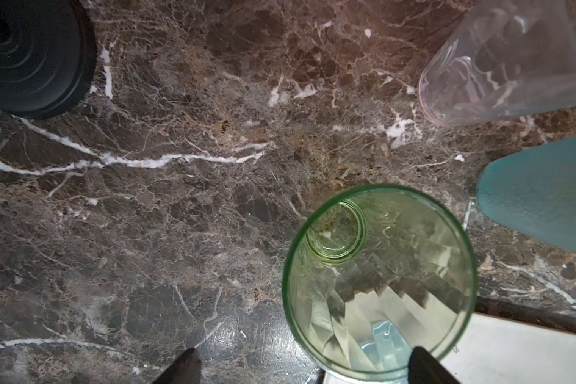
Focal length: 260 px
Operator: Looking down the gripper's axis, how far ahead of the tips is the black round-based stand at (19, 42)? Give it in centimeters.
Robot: Close to 17.7 cm.
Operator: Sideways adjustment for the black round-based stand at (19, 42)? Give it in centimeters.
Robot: From here, 22.5 cm to the left.
